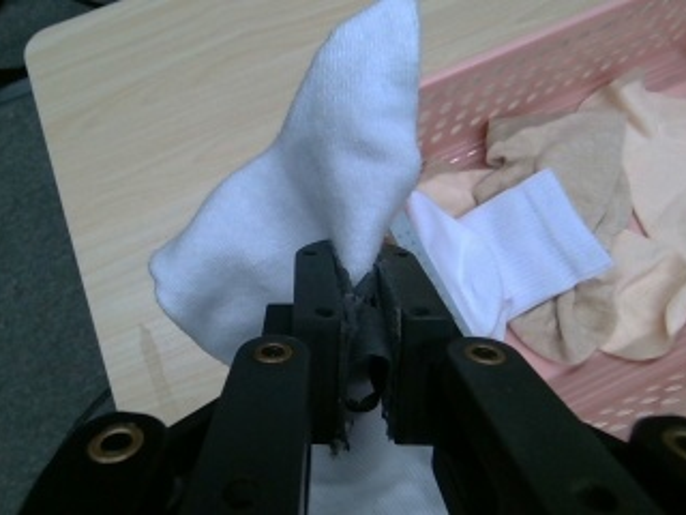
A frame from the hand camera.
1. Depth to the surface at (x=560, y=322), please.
0.286m
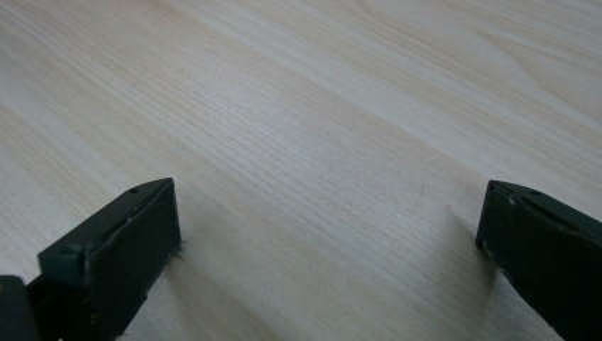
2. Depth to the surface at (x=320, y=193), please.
0.105m
